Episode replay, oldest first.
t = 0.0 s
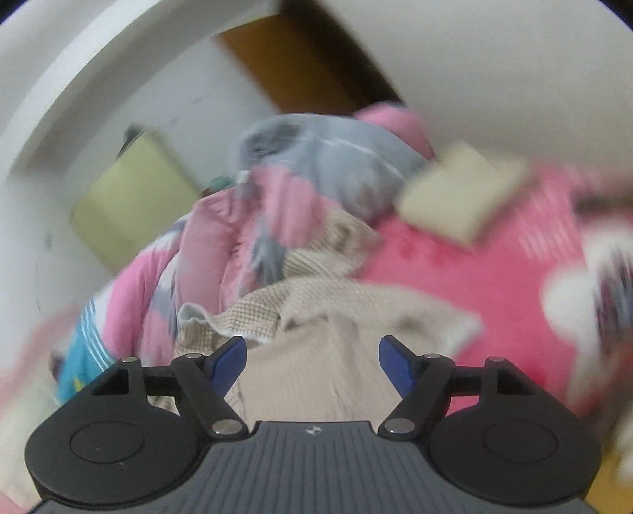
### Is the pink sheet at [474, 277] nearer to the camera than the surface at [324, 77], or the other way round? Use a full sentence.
Comparing how far the surface at [324, 77] and the pink sheet at [474, 277] are from the camera, the nearer is the pink sheet at [474, 277].

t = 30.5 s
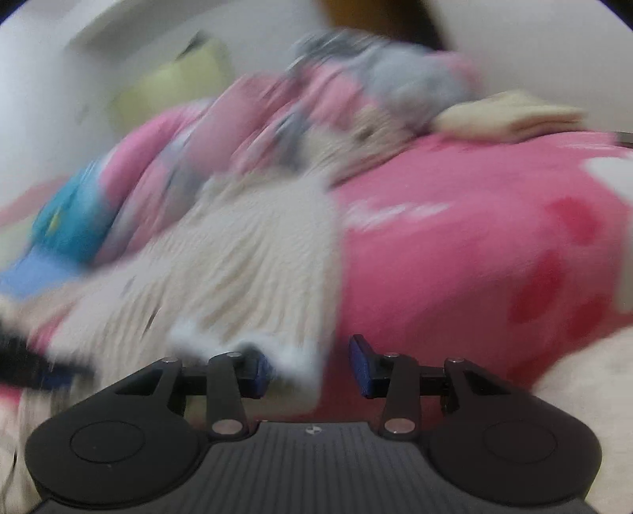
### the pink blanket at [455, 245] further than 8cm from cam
Yep

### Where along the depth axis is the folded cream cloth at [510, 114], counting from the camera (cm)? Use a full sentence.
The distance between the lens and the folded cream cloth at [510, 114] is 36.6cm.

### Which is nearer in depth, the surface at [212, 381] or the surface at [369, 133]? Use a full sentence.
The nearer to the camera, of the surface at [212, 381] and the surface at [369, 133], is the surface at [212, 381].

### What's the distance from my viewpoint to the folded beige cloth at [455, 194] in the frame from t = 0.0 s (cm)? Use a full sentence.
The photo places the folded beige cloth at [455, 194] in the frame from t = 0.0 s at a depth of 51.4cm.

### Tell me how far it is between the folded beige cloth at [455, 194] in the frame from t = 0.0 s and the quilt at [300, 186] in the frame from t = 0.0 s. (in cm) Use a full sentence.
Between the folded beige cloth at [455, 194] in the frame from t = 0.0 s and the quilt at [300, 186] in the frame from t = 0.0 s, the distance is 39.9cm.

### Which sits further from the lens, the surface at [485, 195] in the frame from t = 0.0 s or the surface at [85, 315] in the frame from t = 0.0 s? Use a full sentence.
Of the surface at [85, 315] in the frame from t = 0.0 s and the surface at [485, 195] in the frame from t = 0.0 s, the camera is farther from the surface at [85, 315] in the frame from t = 0.0 s.

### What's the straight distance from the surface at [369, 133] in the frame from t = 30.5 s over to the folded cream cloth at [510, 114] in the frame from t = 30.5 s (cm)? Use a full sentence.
A string stretched from the surface at [369, 133] in the frame from t = 30.5 s to the folded cream cloth at [510, 114] in the frame from t = 30.5 s would measure 29.8cm.

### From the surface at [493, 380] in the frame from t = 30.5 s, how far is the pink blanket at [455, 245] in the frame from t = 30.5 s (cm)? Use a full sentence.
The direct distance between the surface at [493, 380] in the frame from t = 30.5 s and the pink blanket at [455, 245] in the frame from t = 30.5 s works out to 13.9cm.

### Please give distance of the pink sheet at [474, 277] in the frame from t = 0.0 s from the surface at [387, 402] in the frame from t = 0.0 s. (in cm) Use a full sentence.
The actual distance between the pink sheet at [474, 277] in the frame from t = 0.0 s and the surface at [387, 402] in the frame from t = 0.0 s is close to 22.5cm.

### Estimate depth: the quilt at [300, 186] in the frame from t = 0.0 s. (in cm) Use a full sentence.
The estimated depth of the quilt at [300, 186] in the frame from t = 0.0 s from the camera is 76.0cm.

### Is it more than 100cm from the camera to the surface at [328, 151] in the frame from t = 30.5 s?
Nope

